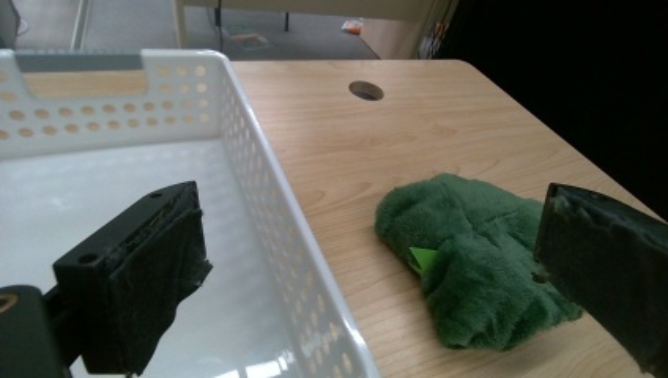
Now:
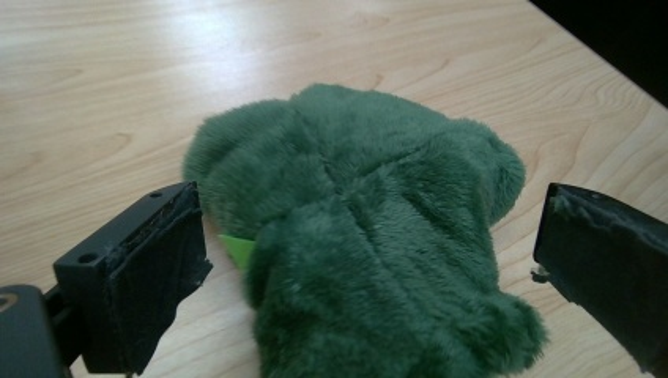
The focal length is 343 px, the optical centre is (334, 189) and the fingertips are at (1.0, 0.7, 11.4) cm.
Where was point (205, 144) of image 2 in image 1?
[396, 200]
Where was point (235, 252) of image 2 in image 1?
[420, 256]
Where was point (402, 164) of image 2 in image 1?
[507, 218]
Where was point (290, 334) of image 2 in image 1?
[465, 292]
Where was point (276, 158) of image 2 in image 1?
[441, 210]
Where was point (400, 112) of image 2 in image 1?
[498, 192]
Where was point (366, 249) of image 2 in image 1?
[500, 253]
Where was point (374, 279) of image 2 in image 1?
[507, 266]
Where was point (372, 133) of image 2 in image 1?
[487, 201]
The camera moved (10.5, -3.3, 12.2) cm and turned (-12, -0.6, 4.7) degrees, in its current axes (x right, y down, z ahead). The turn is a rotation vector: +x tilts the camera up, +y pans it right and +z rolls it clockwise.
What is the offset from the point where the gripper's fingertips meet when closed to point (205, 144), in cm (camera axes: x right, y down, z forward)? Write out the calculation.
Same point in image 1: (396, 200)
Lens distortion: small
Without the rotation = (396, 200) rotated by (12, 0.6, -4.7) degrees = (399, 122)
Disparity in x = 399 - 205 = 194 px
Pixels from centre = 399 - 334 = 65 px
Depth = (focal length × move right - pixels from centre × move ahead) / disparity = (343 × 10.5 - 65 × 12.2) / 194 = (3601.5 - 793) / 194 = 2808.5 / 194 = 14.5 cm
Right of the camera = (x - centre x) × depth / focal length = (205 - 334) × 14.5 / 343 = -5.5 cm
Down from the camera = (y - centre y) × depth / focal length = (144 - 189) × 14.5 / 343 = -1.9 cm
Offset = (right, down, depth) - fingertips = (-5.5, -1.9, 14.5) - (1.0, 0.7, 11.4) = (-6.5, -2.6, 3.1) cm
Would closing now pinch that exact spot? no
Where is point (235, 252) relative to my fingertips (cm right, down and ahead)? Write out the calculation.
Same point in image 1: (420, 256)
Lens distortion: small
Without the rotation = (420, 256) rotated by (12, 0.6, -4.7) degrees = (425, 176)
Disparity in x = 425 - 235 = 190 px
Pixels from centre = 425 - 334 = 91 px
Depth = (focal length × move right - pixels from centre × move ahead) / disparity = (343 × 10.5 - 91 × 12.2) / 190 = (3601.5 - 1110.2) / 190 = 2491.3 / 190 = 13.1 cm
Right of the camera = (x - centre x) × depth / focal length = (235 - 334) × 13.1 / 343 = -3.8 cm
Down from the camera = (y - centre y) × depth / focal length = (252 - 189) × 13.1 / 343 = 2.4 cm
Offset = (right, down, depth) - fingertips = (-3.8, 2.4, 13.1) - (1.0, 0.7, 11.4) = (-4.8, 1.7, 1.7) cm
Would closing now pinch that exact spot? no
